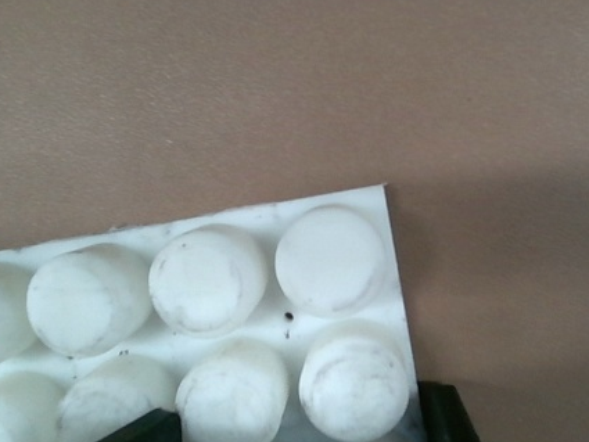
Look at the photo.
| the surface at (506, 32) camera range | 13.6 centimetres |
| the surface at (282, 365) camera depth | 14.6 centimetres |
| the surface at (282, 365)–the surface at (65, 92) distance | 9.6 centimetres |
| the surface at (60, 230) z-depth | 15.8 centimetres |
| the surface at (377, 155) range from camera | 14.3 centimetres |
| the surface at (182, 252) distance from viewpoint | 13.2 centimetres |
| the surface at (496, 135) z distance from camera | 13.9 centimetres |
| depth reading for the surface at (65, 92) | 15.3 centimetres |
